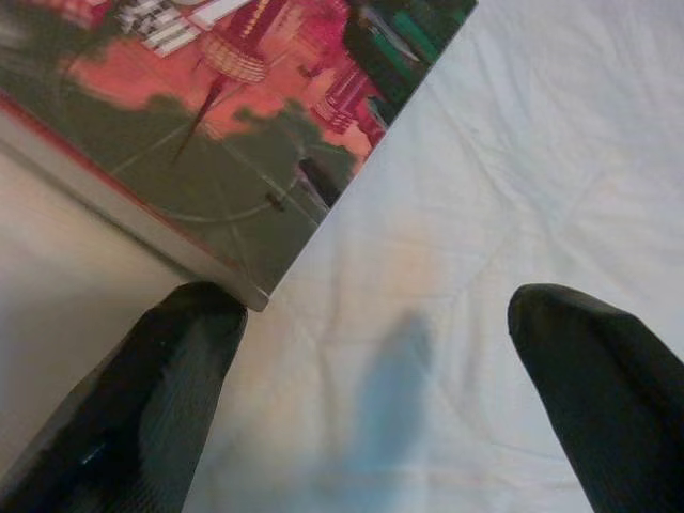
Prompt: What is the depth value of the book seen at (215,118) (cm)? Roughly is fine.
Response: 9 cm.

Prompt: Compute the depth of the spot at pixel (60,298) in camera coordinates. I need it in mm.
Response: 91 mm.

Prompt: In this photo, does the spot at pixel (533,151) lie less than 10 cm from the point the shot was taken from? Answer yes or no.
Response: No.

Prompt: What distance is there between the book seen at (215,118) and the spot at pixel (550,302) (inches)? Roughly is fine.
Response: 3 in.

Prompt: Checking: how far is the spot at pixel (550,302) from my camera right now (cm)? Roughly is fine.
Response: 9 cm.

